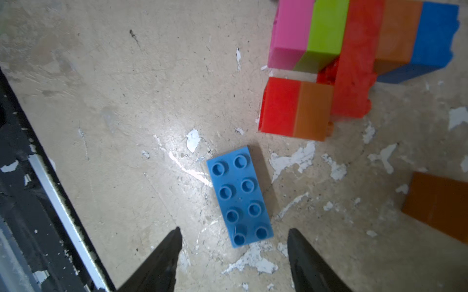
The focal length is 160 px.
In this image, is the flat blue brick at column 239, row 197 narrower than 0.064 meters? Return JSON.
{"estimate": true}
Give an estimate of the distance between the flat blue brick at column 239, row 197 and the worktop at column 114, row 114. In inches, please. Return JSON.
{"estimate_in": 4.9}
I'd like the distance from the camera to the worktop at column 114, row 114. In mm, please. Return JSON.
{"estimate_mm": 140}
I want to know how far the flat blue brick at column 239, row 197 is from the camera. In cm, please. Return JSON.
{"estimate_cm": 11.7}
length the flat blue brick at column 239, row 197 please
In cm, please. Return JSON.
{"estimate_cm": 6.3}
